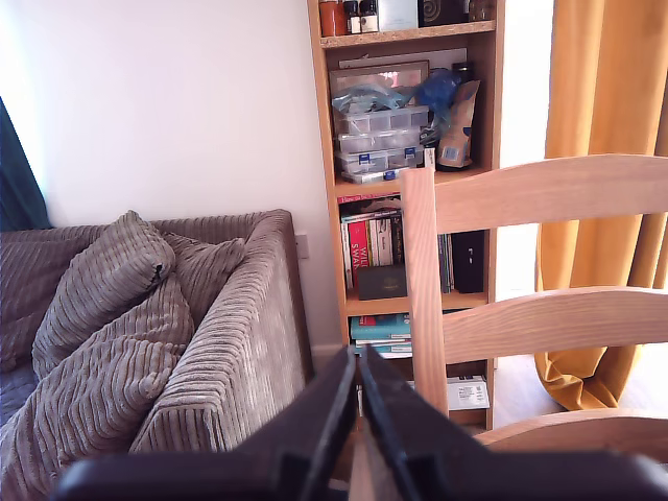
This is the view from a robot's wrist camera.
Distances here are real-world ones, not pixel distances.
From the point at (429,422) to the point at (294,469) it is 3 cm.
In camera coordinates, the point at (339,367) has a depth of 11 cm.
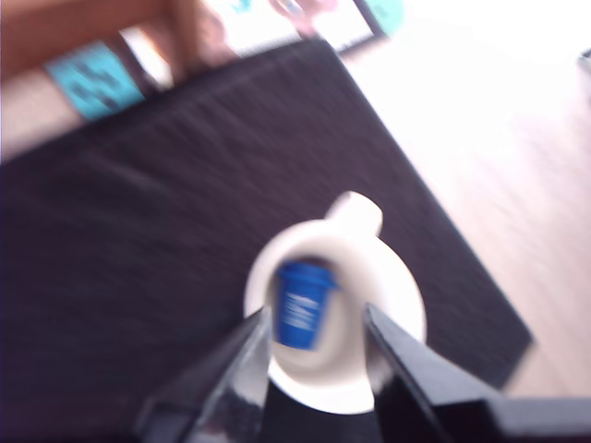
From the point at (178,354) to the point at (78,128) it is 15 cm.
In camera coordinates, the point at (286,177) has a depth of 30 cm.
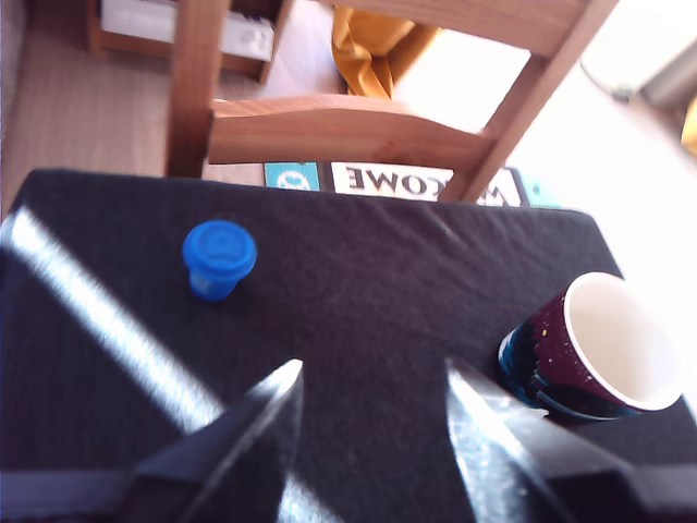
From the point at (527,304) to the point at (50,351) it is 31 cm.
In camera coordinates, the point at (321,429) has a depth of 27 cm.
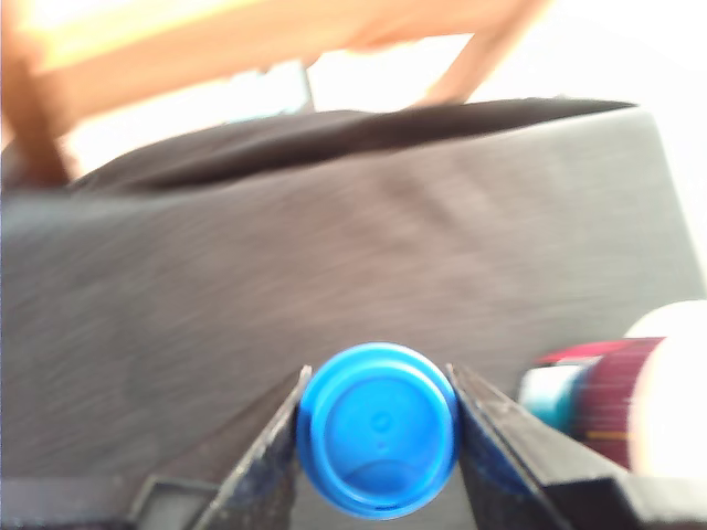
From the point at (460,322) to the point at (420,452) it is 16 cm.
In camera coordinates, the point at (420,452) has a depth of 10 cm.
